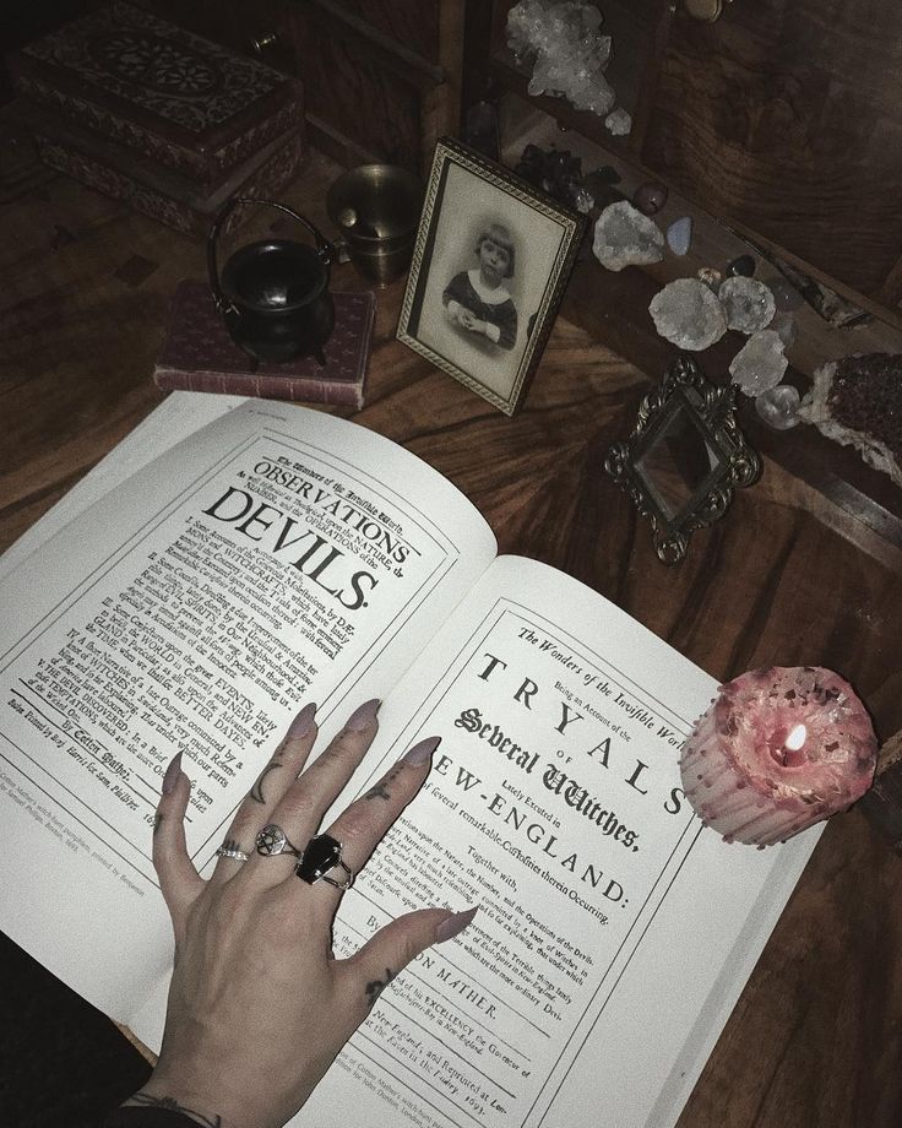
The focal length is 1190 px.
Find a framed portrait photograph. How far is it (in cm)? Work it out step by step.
Position in the image: (485, 274)
Endpoints: (485, 158), (485, 399)
Apparent size = 399 - 158 = 241 px
True size ~ 13.4 cm
Distance = focal length * true size / apparent size = 1190 * 13.4 / 241 = 66.2 cm
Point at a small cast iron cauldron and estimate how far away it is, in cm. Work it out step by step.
Position in the image: (275, 292)
Endpoints: (234, 199), (320, 363)
Apparent size = sqrt((320 - 234)**2 + (363 - 199)**2) = 185 px
True size ~ 10.6 cm
Distance = focal length * true size / apparent size = 1190 * 10.6 / 185 = 68.2 cm
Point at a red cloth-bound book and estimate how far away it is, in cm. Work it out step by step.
Position in the image: (234, 368)
Endpoints: (163, 348), (367, 361)
Apparent size = sqrt((367 - 163)**2 + (361 - 348)**2) = 204 px
True size ~ 12.0 cm
Distance = focal length * true size / apparent size = 1190 * 12.0 / 204 = 70.0 cm
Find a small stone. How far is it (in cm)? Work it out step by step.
Position in the image: (688, 314)
Endpoints: (657, 293), (720, 339)
Apparent size = sqrt((720 - 657)**2 + (339 - 293)**2) = 78 px
True size ~ 4.6 cm
Distance = focal length * true size / apparent size = 1190 * 4.6 / 78 = 70.2 cm
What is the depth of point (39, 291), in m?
0.735
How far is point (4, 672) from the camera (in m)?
0.605
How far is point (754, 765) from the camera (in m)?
0.553
